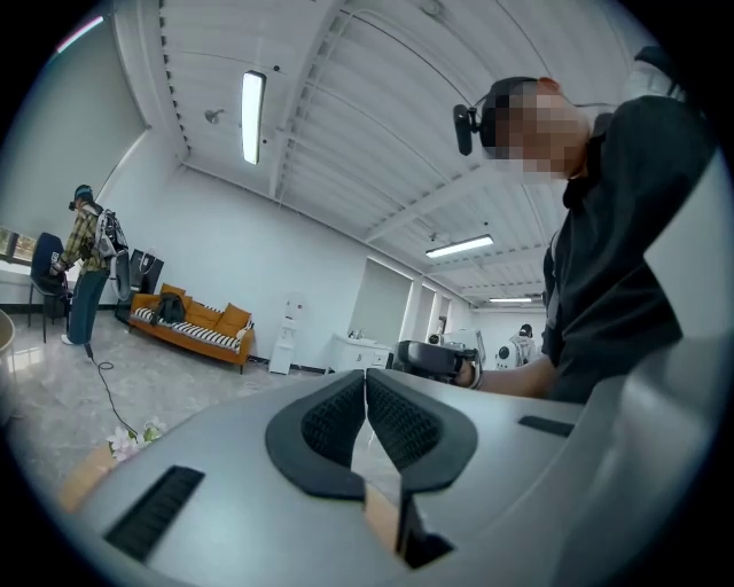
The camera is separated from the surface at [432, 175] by 1.855m.
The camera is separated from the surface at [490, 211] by 2.050m.
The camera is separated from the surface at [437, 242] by 3.285m.
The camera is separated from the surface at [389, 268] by 4.220m.
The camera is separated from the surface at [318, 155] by 1.915m.
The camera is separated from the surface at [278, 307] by 2.826m.
